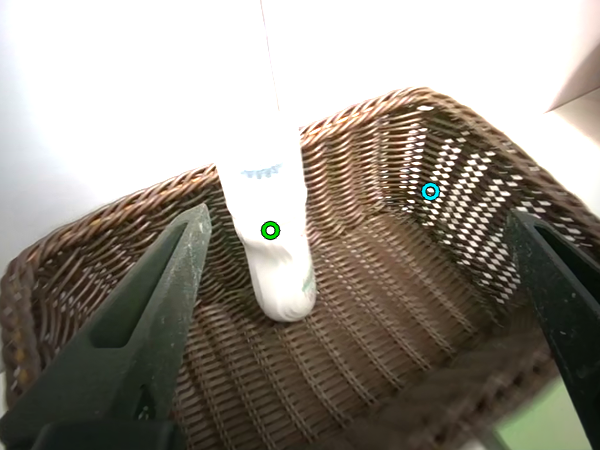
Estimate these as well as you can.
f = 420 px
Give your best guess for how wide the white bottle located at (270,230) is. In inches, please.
1.5 inches
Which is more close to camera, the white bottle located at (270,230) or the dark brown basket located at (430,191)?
the white bottle
